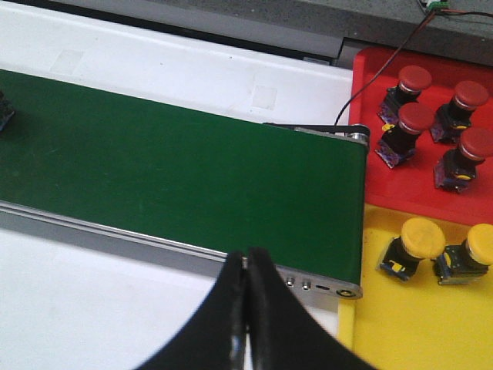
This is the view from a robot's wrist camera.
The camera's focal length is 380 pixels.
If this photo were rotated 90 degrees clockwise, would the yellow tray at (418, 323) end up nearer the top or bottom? bottom
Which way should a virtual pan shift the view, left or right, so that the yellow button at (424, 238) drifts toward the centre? right
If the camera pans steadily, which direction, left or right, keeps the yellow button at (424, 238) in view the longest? right
